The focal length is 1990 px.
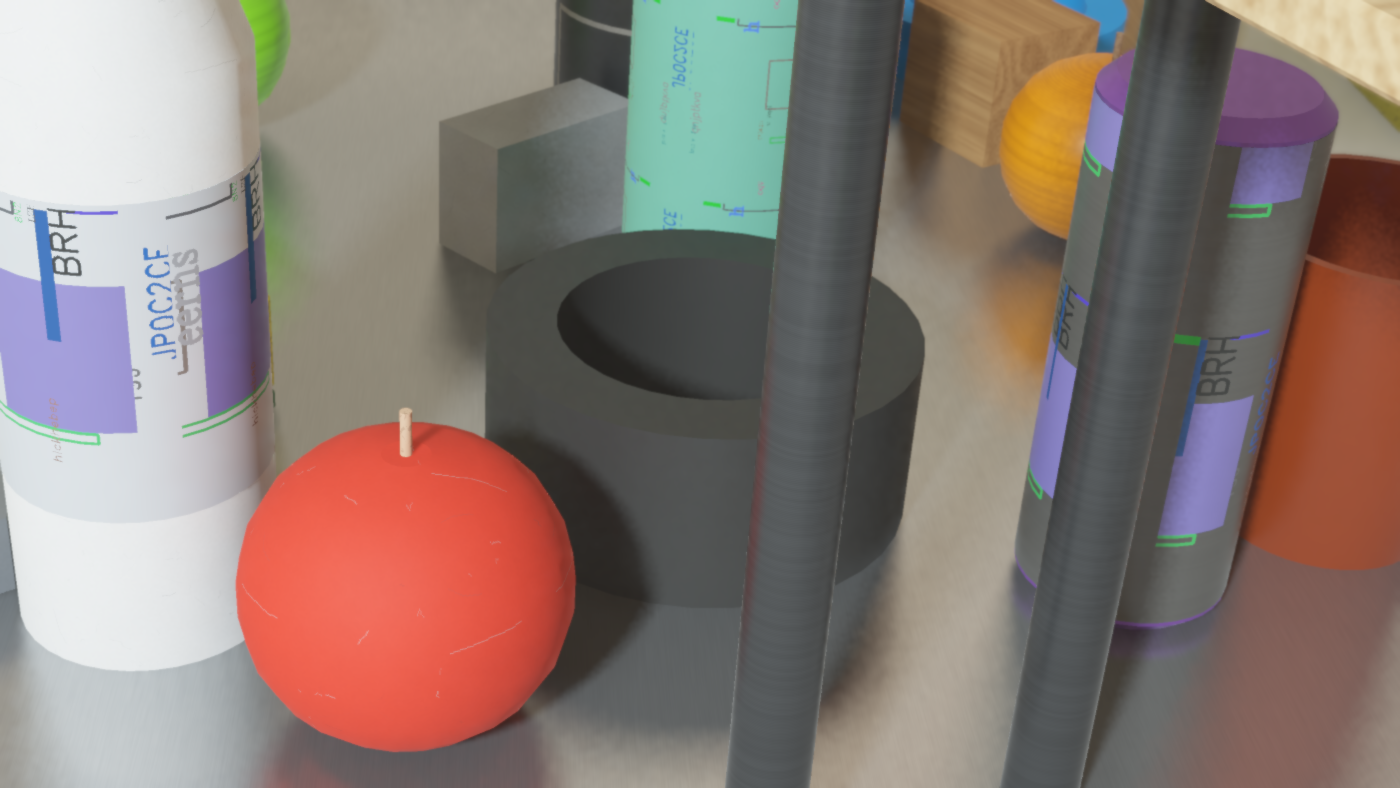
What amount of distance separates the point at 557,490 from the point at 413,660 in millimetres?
93

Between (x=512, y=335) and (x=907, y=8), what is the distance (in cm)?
36.0

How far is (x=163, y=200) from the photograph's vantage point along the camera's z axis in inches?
15.56

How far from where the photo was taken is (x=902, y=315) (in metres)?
0.518

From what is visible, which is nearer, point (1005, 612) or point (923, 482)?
point (1005, 612)

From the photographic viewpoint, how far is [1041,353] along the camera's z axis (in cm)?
60.6

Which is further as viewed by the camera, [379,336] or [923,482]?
[379,336]

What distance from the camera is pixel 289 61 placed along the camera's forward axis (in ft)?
2.534

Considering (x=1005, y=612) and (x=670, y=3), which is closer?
(x=1005, y=612)

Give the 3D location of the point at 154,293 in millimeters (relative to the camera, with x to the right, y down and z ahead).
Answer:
(-110, -20, 404)

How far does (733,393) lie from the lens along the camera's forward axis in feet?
1.834

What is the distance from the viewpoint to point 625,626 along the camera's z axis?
475 millimetres

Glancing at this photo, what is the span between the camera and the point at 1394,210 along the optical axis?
0.529 meters

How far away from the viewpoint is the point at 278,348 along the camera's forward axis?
57.9 centimetres

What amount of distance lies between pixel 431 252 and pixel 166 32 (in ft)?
0.842

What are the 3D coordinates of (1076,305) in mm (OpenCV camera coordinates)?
(86, -20, 456)

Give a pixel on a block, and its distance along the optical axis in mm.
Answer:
(982,65), 713 mm

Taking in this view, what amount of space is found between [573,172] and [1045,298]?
0.156 meters
